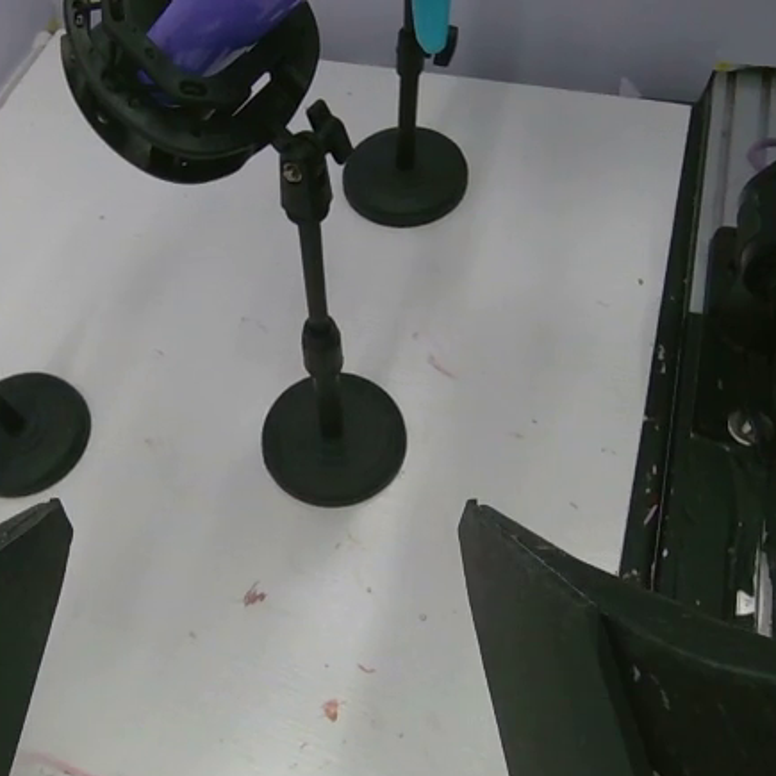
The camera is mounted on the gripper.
Q1. find the forward offset of the black mount at (x=332, y=429) from the fingertips along the gripper's pointing direction
A1. Depth-wise, along the approach, the black mount at (x=332, y=429) lies in front of the fingers by 254 millimeters.

Q2. Does the black mount at (x=332, y=429) lie on the left-hand or right-hand side of the gripper?
A2. To reach the black mount at (x=332, y=429), the hand has to go right.

